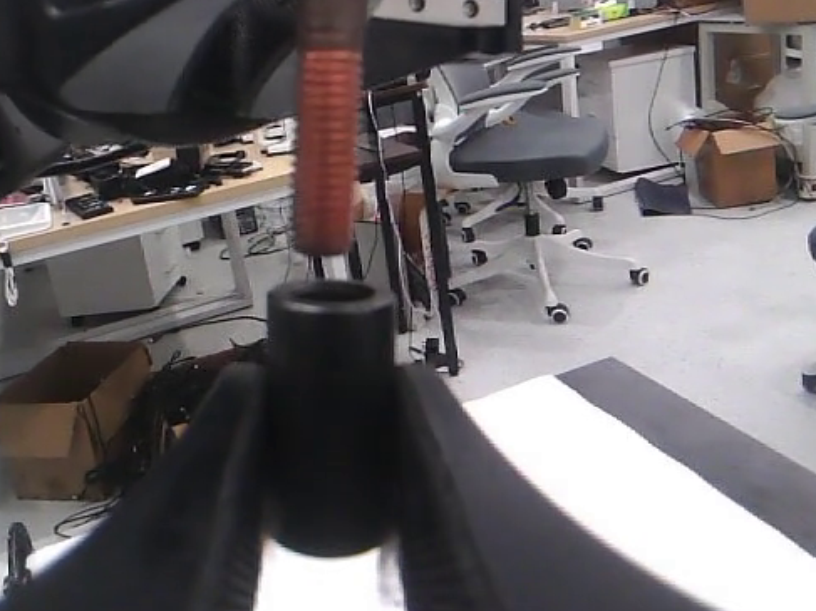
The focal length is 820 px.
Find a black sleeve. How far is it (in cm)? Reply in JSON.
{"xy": [332, 421], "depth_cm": 10.4}
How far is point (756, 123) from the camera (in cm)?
323.9
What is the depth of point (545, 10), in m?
3.963
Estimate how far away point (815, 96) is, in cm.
312.1
